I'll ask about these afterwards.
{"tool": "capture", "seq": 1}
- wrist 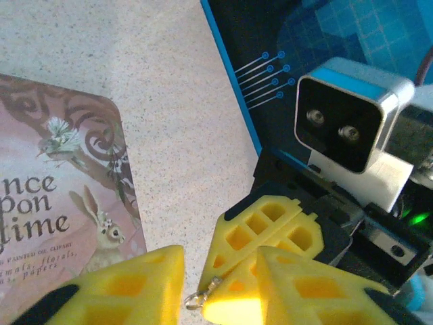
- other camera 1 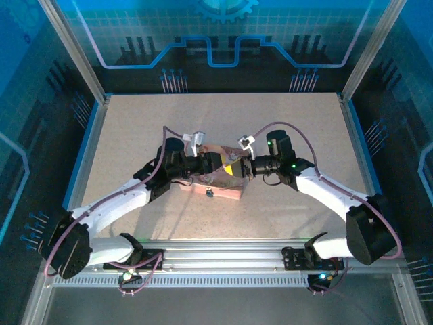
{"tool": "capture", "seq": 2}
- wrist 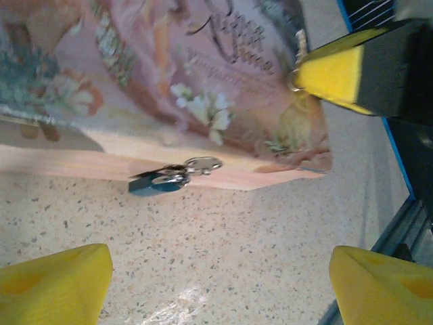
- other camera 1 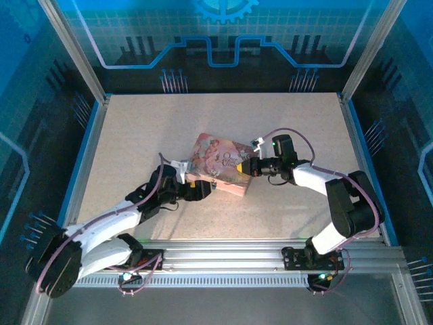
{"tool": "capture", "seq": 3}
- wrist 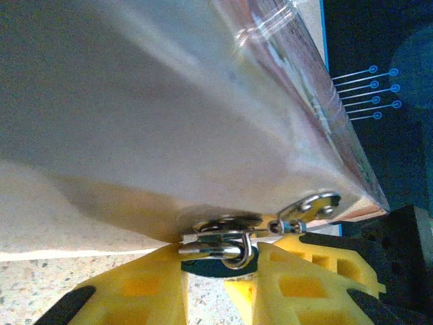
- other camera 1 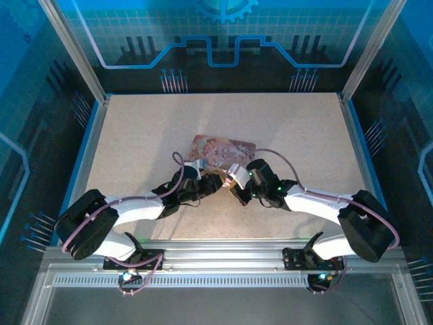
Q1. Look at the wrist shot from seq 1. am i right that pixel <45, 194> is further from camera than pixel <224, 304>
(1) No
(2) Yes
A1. (2) Yes

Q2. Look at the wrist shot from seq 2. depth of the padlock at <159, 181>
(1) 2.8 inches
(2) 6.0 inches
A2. (2) 6.0 inches

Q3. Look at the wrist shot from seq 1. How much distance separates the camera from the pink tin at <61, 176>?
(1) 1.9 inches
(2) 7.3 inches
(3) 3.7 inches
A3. (2) 7.3 inches

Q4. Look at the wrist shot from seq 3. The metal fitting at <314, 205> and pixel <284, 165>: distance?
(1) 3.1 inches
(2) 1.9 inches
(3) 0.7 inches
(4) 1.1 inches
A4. (4) 1.1 inches

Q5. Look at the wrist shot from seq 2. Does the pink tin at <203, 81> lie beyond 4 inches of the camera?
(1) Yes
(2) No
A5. (1) Yes

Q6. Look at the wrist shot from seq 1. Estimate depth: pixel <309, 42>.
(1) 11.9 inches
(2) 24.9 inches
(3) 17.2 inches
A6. (2) 24.9 inches

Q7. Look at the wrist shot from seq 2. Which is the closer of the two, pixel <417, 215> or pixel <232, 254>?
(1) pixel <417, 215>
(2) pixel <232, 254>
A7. (2) pixel <232, 254>

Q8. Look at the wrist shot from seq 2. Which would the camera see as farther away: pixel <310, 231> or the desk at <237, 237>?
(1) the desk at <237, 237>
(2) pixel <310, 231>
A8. (2) pixel <310, 231>

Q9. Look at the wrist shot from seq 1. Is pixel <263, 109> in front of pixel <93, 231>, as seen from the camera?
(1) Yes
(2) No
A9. (2) No

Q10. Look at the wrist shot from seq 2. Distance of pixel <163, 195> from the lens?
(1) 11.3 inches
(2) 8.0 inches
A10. (2) 8.0 inches

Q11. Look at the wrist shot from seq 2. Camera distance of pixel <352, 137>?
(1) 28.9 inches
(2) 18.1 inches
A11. (2) 18.1 inches

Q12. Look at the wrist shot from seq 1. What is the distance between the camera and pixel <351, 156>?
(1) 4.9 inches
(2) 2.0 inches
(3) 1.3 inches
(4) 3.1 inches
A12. (1) 4.9 inches

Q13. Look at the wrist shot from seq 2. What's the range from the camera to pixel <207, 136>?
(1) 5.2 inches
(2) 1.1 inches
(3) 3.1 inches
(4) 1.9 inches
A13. (1) 5.2 inches

